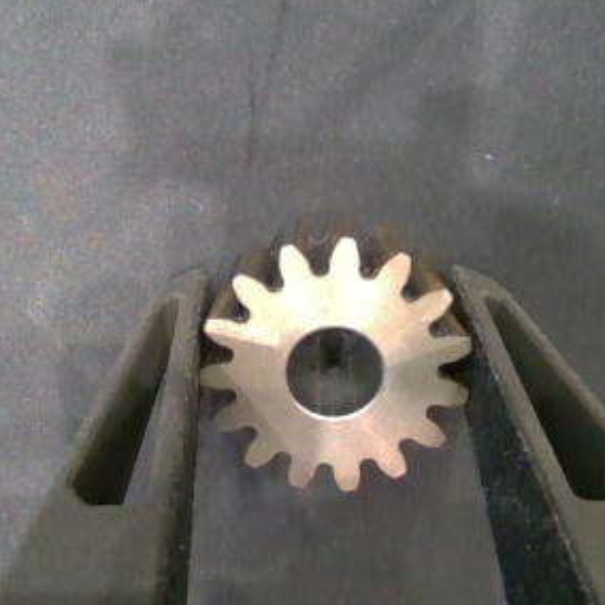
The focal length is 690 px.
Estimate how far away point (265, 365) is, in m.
0.109
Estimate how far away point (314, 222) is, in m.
0.126
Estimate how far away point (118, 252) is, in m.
0.130
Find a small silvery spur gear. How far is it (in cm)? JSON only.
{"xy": [324, 388], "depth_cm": 12.7}
